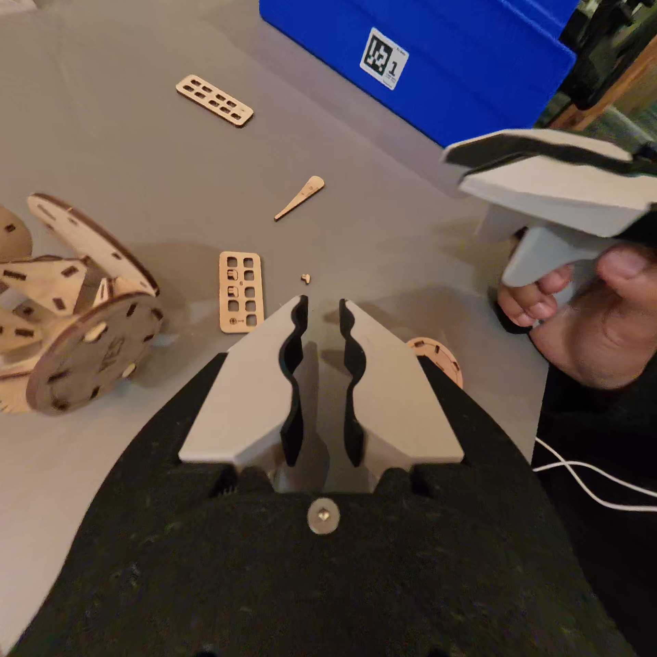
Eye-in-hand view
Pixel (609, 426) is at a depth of 205 mm.
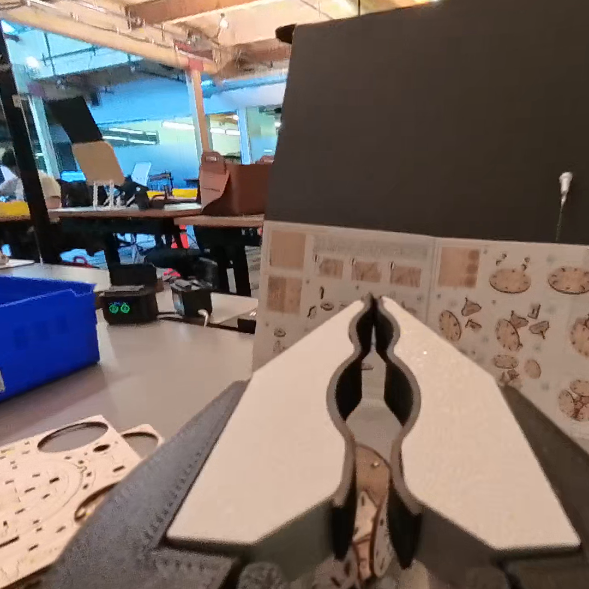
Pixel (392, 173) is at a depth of 484 mm.
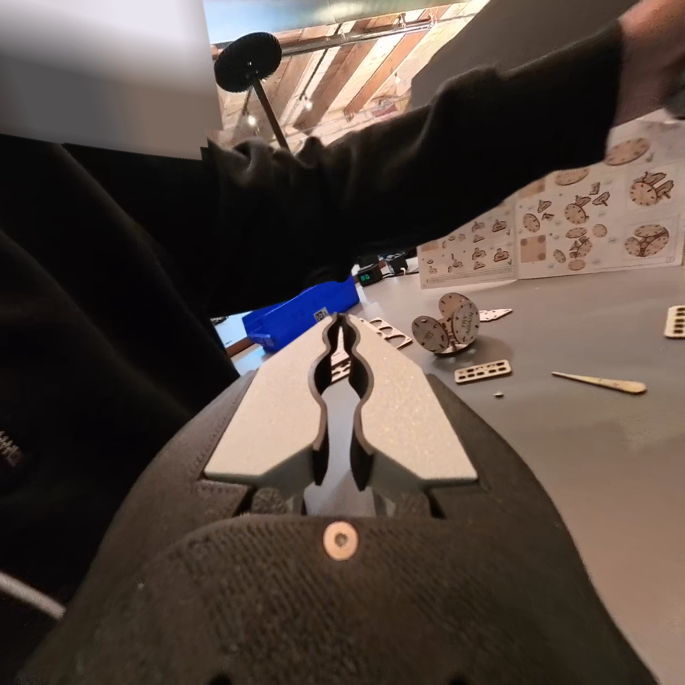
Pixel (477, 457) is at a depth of 68 mm.
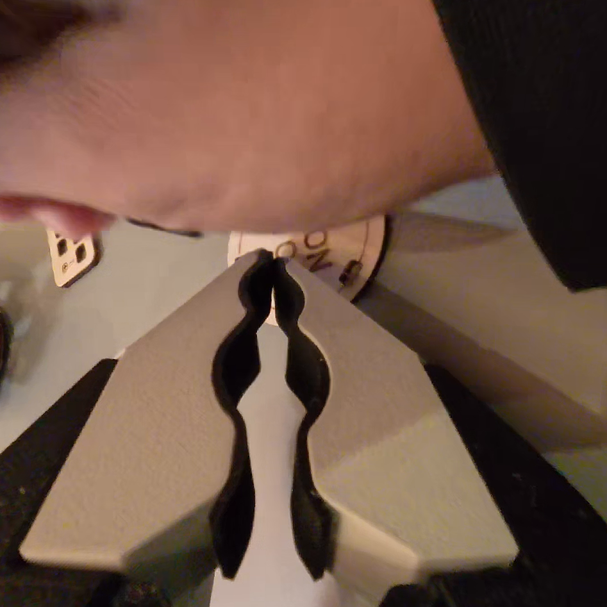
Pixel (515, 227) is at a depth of 126 mm.
